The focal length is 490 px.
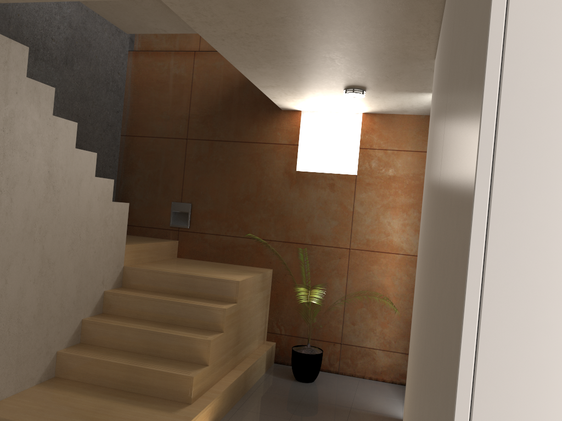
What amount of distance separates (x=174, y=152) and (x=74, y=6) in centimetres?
162

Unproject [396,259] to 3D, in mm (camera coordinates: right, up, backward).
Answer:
(1084, -461, -4566)

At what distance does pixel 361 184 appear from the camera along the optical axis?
4663 mm

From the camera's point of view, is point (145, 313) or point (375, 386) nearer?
point (145, 313)

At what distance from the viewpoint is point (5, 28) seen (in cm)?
374

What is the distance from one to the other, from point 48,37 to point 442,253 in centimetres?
418

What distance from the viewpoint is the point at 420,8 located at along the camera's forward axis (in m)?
2.30

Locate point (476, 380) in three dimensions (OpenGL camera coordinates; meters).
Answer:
(0.26, -0.23, -0.65)

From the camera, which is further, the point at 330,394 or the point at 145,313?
the point at 330,394

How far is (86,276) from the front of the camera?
3.68 m

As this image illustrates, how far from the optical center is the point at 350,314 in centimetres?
466

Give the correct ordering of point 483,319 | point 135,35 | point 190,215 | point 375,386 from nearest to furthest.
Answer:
point 483,319
point 375,386
point 190,215
point 135,35

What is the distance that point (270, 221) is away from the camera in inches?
192

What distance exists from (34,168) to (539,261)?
3.11 meters

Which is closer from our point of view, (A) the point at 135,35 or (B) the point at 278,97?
(B) the point at 278,97

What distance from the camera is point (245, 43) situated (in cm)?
300

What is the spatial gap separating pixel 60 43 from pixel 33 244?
2108 mm

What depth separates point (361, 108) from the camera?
4506 mm

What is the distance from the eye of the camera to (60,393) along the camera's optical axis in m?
3.15

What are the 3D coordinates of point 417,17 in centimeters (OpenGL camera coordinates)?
(67, 95, -240)

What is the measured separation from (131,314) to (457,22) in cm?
332

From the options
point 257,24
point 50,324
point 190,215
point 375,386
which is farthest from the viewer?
point 190,215

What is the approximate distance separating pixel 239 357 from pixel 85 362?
4.06 feet
